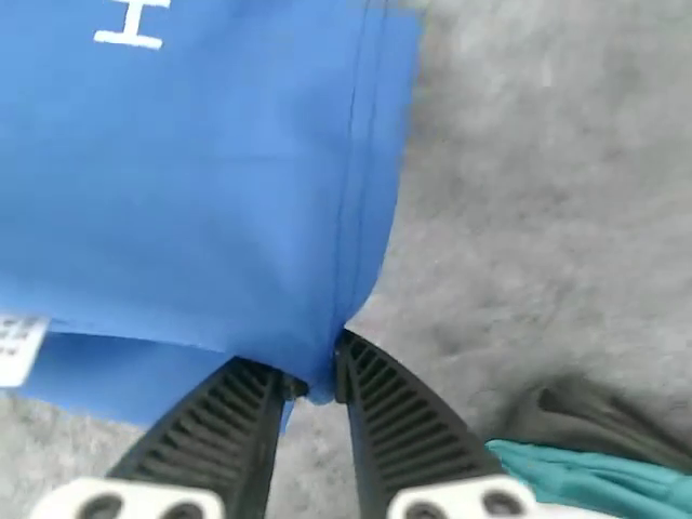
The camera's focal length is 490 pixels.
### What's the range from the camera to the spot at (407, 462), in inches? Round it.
3

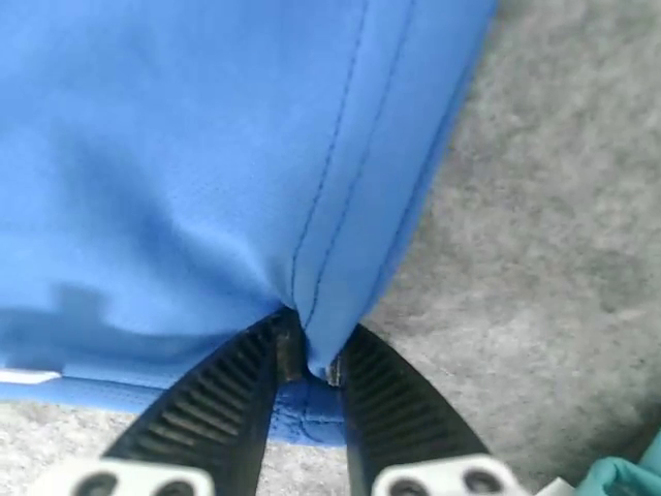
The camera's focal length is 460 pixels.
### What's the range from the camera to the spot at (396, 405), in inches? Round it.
4

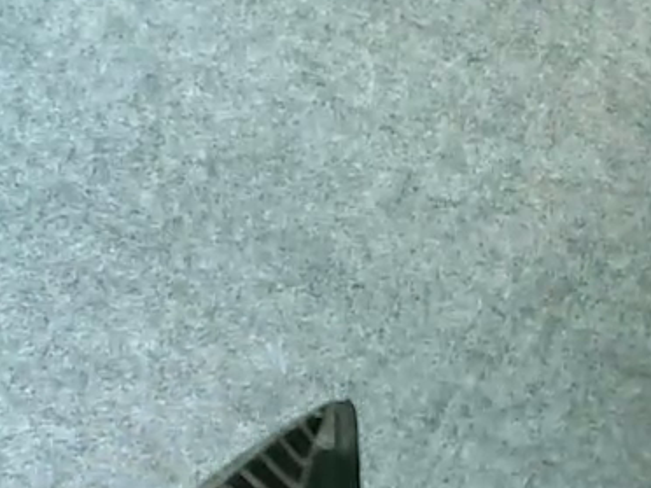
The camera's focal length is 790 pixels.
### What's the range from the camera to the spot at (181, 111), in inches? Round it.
13

